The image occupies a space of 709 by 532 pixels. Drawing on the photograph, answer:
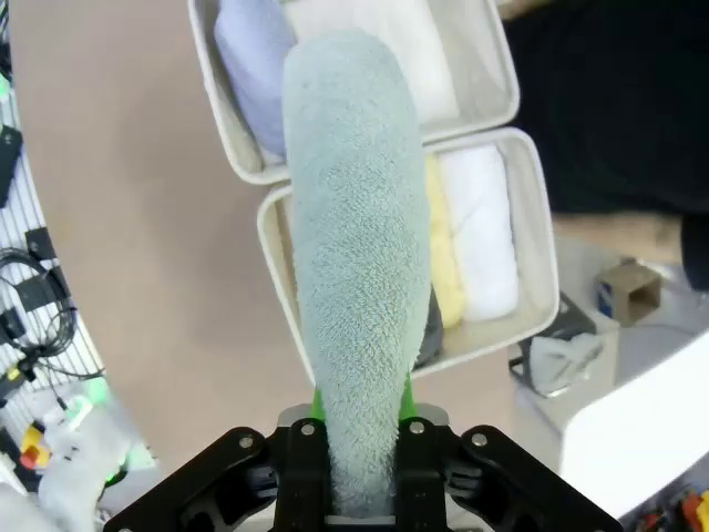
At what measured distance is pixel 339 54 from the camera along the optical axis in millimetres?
127

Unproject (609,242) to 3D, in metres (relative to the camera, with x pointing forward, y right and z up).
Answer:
(0.482, 0.355, 0.047)

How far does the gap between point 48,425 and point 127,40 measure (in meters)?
0.761

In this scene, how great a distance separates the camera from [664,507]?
2219 mm

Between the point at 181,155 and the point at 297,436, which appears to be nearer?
the point at 297,436

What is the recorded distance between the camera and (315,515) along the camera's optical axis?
0.075 metres

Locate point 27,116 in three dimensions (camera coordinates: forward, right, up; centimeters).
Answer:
(39.3, -45.4, 22.1)

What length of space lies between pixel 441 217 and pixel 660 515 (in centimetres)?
363.1

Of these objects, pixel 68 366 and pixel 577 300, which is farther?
pixel 577 300

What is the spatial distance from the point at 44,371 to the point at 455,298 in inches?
30.99

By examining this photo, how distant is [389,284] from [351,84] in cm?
6.8

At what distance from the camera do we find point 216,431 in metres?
0.566

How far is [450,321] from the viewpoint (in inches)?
18.58

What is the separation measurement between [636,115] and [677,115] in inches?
2.13

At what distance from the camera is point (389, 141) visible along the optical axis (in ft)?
0.402

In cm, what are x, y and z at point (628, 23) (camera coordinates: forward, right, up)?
(29.0, 28.8, 26.5)

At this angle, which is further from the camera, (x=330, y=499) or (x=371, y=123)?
(x=371, y=123)

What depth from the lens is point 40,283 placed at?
0.583 m

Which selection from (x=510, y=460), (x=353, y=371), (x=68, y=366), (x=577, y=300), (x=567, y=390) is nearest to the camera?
(x=510, y=460)

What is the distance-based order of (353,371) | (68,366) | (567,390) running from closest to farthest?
(353,371), (68,366), (567,390)

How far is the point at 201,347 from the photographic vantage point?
522 millimetres

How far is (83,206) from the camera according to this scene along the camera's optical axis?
17.52 inches

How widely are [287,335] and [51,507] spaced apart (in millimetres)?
512
